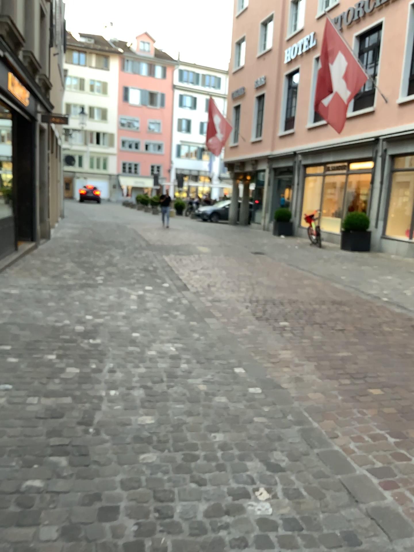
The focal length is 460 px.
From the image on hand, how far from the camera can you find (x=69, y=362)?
143 inches

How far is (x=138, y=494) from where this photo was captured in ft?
6.80

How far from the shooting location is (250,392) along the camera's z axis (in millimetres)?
3314

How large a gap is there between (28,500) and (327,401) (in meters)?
2.02

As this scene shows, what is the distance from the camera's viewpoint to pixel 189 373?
3.59 m

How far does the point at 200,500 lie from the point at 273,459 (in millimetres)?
542

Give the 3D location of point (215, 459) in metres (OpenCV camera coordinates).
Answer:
(0.05, 0.98, 2.39)

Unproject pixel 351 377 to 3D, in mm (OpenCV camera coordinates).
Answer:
(1141, 843, 3643)

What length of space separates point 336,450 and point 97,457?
1.29m

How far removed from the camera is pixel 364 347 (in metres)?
4.41

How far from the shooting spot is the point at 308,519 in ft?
6.57

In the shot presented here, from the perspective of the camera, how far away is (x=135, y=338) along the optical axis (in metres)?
4.33

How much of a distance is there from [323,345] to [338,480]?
2236 millimetres

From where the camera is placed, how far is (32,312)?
4.88 meters

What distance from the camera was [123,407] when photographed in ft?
9.57

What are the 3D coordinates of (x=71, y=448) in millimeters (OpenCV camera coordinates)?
(-699, 925, 2402)

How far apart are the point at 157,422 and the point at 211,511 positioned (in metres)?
0.83
